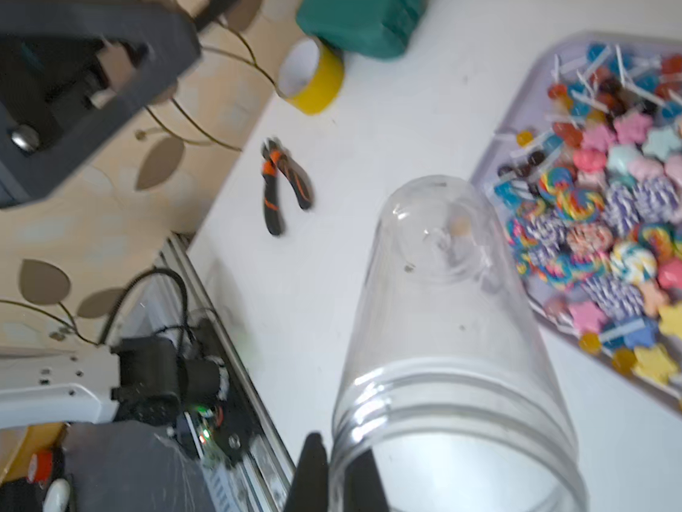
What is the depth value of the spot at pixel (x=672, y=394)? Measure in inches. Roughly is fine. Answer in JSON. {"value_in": 11}
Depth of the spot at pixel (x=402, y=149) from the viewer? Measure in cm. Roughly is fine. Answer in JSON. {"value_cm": 46}
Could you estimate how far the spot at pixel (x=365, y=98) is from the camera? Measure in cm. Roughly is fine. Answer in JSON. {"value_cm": 51}
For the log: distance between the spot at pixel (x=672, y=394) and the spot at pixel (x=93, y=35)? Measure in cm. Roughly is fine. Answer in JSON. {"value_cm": 36}
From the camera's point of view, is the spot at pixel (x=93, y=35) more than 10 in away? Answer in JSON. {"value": false}
